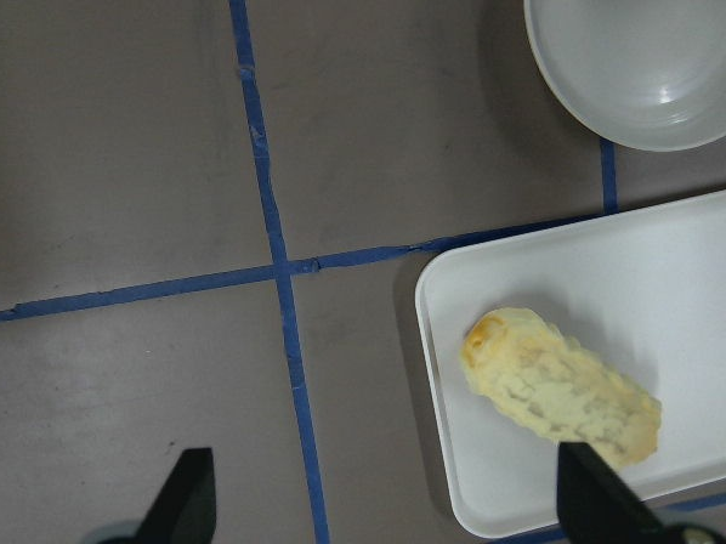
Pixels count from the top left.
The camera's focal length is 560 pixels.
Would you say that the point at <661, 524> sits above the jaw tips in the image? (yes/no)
no
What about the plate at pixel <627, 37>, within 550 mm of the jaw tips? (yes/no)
yes
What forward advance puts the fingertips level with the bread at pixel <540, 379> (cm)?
approx. 20.5 cm
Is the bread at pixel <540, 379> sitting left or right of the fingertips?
right
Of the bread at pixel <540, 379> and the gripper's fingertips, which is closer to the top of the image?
the bread at pixel <540, 379>
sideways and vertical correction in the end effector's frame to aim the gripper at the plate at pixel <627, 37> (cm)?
18.4 cm to the right and 18.5 cm up
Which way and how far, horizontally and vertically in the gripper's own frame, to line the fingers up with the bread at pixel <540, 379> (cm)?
11.9 cm to the right and 4.4 cm down
